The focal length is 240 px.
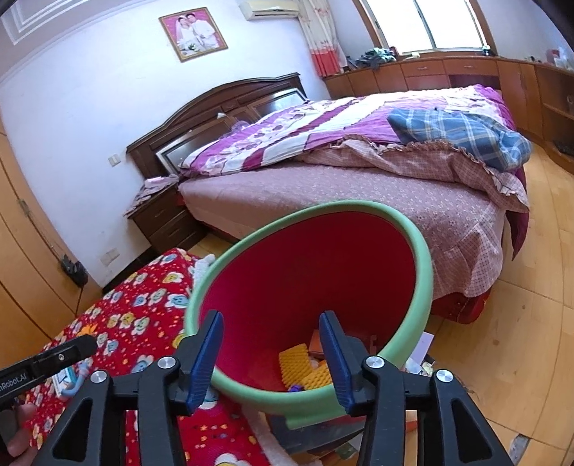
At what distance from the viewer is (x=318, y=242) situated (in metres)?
0.321

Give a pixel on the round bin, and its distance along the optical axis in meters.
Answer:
(422, 267), 0.163 meters

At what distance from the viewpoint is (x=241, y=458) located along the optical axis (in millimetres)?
114

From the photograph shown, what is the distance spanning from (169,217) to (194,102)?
1.113 meters

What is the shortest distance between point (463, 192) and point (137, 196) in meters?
2.055

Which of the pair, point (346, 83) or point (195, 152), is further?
point (346, 83)

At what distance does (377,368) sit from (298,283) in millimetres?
283

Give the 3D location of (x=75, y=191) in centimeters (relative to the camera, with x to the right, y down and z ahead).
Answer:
(-170.2, -38.7, 138.6)

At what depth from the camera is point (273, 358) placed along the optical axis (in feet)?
1.102

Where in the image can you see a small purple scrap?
(296, 388)

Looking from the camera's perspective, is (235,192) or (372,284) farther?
(235,192)

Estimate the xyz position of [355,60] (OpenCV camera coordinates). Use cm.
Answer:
(93.1, -229.5, 251.1)

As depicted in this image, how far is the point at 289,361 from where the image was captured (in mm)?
339

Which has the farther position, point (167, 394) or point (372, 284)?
point (372, 284)

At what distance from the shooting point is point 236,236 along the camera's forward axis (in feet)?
4.210

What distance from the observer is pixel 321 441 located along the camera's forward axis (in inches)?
10.26

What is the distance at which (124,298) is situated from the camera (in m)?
0.373

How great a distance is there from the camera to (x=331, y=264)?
0.328 m

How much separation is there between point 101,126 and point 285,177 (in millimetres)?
1769
